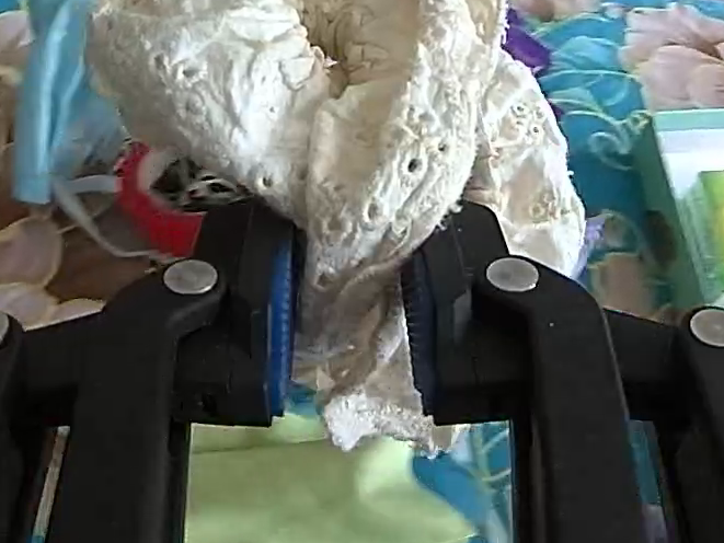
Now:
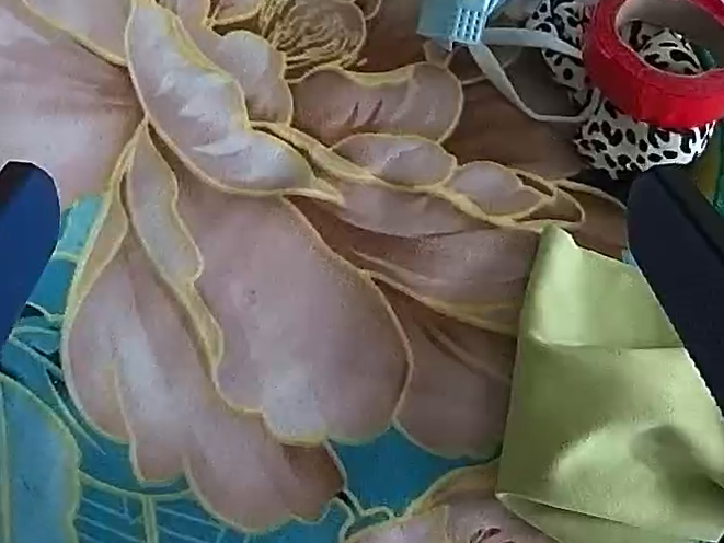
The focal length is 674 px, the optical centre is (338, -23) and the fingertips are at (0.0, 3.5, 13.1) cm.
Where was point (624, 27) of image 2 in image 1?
[159, 173]
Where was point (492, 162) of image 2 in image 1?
[86, 299]
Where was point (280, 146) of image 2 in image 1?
out of view
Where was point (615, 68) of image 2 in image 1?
[139, 215]
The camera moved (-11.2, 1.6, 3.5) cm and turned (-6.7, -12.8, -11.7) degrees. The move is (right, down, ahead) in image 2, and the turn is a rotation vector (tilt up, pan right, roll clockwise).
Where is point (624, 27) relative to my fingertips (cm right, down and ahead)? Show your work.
Match in image 1: (159, 173)
Lens distortion: too large to triangulate
Estimated depth ≈ 20.6 cm
Right of the camera ≈ 9.3 cm
Down from the camera ≈ 1.6 cm
From the fingertips = (right, down, depth) - fingertips = (9.3, 1.6, 20.6) - (0.0, 3.5, 13.1) = (9.3, -1.9, 7.5) cm
If I closed now, would that point be between the fingertips? no
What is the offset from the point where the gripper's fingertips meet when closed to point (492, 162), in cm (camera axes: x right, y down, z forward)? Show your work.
Match in image 1: (86, 299)
Lens distortion: too large to triangulate
Estimated depth ≈ 21.2 cm
Right of the camera ≈ 5.0 cm
Down from the camera ≈ 6.1 cm
From the fingertips = (right, down, depth) - fingertips = (5.0, 6.1, 21.2) - (0.0, 3.5, 13.1) = (5.0, 2.6, 8.1) cm
If I closed now, would that point be between the fingertips? no
